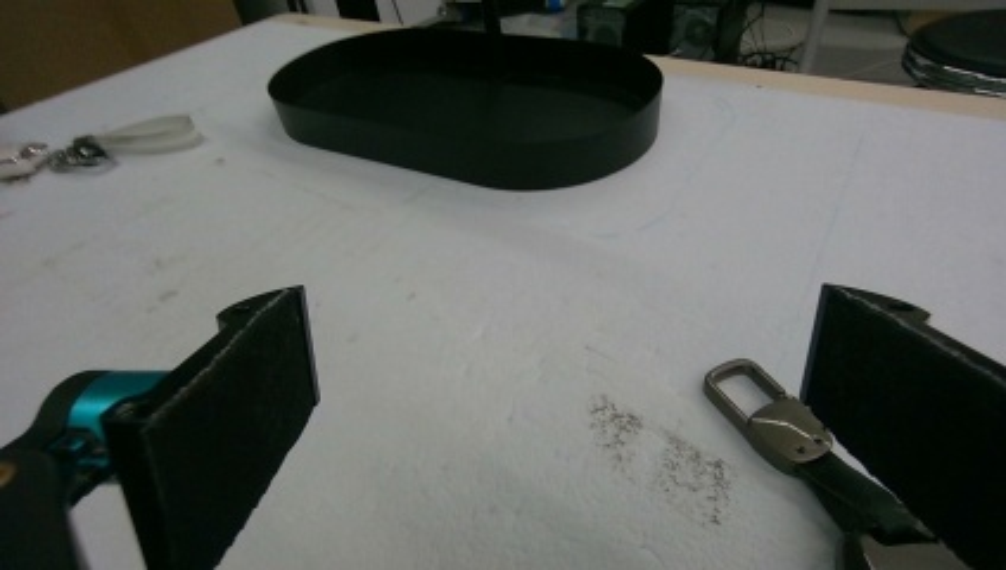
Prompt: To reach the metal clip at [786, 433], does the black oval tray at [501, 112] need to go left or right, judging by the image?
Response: right

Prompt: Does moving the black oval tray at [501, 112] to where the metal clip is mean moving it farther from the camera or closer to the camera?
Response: closer

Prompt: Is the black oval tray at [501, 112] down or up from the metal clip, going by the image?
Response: up

